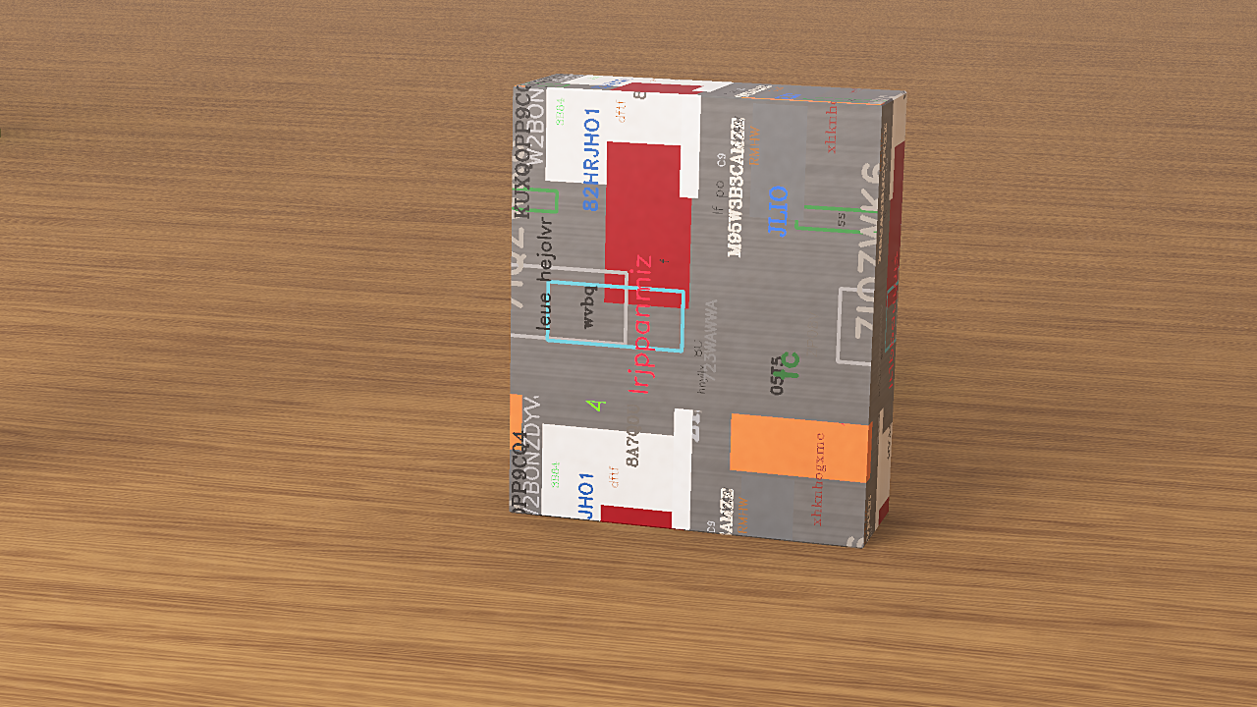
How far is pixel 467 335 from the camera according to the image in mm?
1468

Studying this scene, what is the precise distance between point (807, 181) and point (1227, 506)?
0.272 metres

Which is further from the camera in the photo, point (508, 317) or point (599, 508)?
point (508, 317)

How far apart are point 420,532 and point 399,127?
4.776ft

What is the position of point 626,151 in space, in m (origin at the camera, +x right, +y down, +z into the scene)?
(-0.001, -0.088, 1.039)

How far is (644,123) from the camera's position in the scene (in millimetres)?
1034

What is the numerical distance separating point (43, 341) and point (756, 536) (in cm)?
55.6

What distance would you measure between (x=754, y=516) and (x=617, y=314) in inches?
4.25

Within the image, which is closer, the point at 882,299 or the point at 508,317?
the point at 882,299

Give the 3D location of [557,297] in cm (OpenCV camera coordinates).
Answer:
(-3.2, -2.5, 106.2)

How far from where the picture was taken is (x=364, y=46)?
3356 millimetres

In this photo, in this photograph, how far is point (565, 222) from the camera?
1053mm

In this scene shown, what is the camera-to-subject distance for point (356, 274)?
165.9 centimetres

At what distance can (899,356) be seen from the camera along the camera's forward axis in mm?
1431

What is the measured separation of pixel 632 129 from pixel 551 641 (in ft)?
0.790

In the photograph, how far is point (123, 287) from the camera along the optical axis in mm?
1597

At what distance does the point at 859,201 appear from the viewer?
1014 mm

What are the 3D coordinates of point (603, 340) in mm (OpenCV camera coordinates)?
(-11, -6, 1059)

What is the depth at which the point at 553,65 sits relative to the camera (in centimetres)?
314.6

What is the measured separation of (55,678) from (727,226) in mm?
346

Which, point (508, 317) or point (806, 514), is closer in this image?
point (806, 514)
